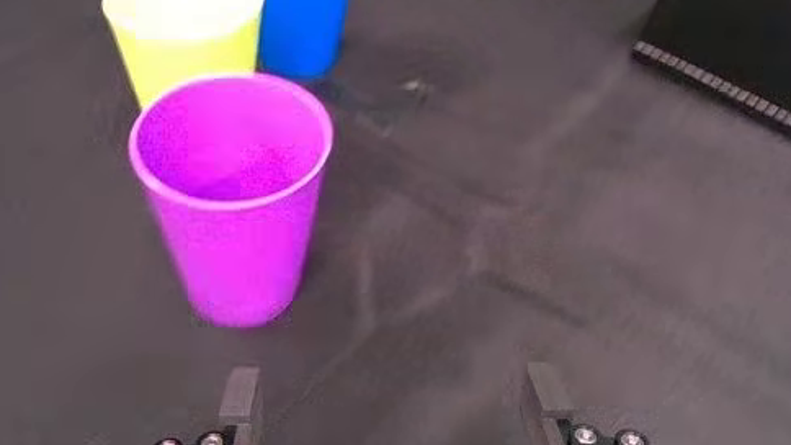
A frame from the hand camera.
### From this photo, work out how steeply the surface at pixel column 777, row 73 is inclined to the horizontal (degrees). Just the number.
89

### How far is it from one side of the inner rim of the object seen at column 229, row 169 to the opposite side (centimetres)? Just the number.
6

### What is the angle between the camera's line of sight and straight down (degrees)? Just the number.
41

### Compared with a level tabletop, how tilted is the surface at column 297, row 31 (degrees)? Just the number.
84

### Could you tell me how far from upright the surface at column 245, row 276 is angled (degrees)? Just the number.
6

